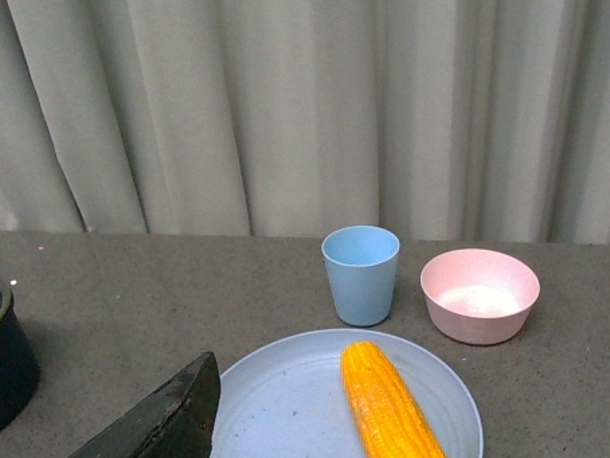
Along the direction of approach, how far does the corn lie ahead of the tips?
18.8 centimeters.
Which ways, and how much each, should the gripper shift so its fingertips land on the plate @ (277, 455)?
9.0 centimeters to the left / 27.7 centimeters down / 19.8 centimeters forward.
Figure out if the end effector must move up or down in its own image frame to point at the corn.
Down.
